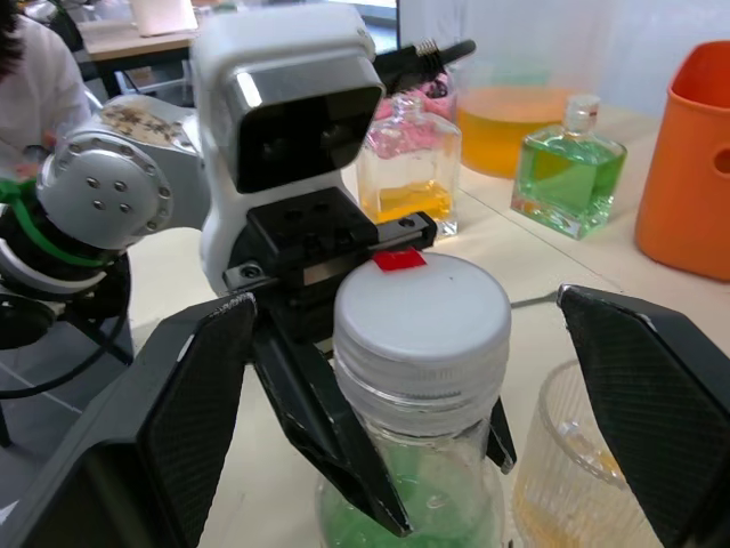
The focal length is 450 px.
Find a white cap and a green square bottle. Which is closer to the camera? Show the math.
White cap: at (422, 331), depth ≈ 8.9 cm
Green square bottle: at (568, 170), depth ≈ 42.6 cm
Comparison: 8.9 < 42.6
Closer to the camera: white cap
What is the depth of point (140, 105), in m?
0.206
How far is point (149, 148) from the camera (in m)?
0.196
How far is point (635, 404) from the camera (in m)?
0.075
